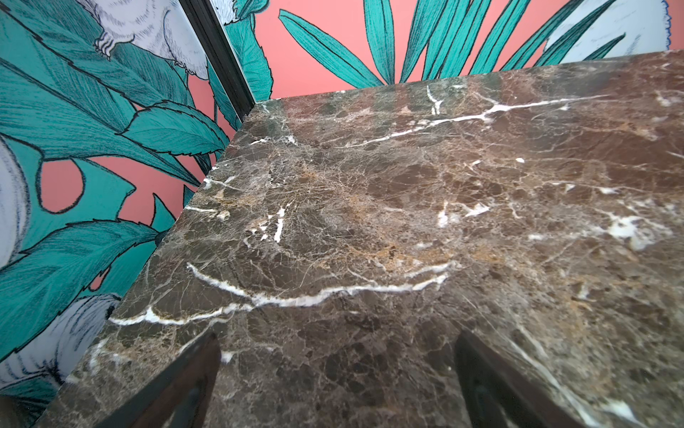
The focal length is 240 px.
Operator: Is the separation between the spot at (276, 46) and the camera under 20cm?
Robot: No
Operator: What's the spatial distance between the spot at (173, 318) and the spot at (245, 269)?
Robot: Around 6.6cm
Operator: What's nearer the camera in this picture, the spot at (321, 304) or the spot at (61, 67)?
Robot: The spot at (321, 304)
